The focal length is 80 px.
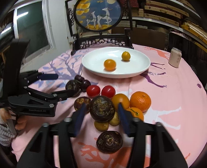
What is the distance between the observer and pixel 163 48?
0.754 metres

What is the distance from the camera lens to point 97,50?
1.172 feet

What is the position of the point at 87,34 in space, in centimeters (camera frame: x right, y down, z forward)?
(-27.6, -92.4, 124.3)

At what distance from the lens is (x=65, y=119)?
0.245ft

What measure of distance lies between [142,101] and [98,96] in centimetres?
8.1

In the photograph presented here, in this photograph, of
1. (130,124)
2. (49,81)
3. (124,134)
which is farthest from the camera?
(49,81)

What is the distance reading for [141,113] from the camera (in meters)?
0.113

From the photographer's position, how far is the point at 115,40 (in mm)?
450

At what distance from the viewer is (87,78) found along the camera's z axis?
0.798 feet

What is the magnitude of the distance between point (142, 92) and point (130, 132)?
102mm

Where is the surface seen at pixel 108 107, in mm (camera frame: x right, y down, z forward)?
(9, 34, 112)

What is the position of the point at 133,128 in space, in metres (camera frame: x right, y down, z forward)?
(0.031, 0.044, 0.067)

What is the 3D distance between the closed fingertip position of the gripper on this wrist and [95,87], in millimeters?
62

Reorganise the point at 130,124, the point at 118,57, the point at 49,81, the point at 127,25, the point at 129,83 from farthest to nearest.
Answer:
the point at 127,25
the point at 118,57
the point at 49,81
the point at 129,83
the point at 130,124

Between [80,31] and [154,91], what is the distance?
1.664 meters

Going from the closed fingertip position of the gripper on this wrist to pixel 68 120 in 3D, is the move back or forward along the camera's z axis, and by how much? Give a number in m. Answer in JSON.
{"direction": "back", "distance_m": 0.055}

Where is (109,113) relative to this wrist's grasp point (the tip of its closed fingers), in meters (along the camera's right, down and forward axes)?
(0.009, 0.005, -0.019)

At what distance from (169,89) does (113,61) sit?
19.3 centimetres

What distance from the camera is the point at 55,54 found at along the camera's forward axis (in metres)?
1.108

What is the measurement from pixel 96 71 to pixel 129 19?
0.419 meters

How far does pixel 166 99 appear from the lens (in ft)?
0.499

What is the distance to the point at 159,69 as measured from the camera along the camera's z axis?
9.77 inches

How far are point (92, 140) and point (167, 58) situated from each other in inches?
20.86

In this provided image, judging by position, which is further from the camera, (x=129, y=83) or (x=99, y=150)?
(x=129, y=83)

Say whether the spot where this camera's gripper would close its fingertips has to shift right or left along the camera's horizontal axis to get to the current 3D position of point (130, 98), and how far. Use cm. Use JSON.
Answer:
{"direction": "right", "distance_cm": 5.5}

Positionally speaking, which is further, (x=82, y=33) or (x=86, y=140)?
(x=82, y=33)
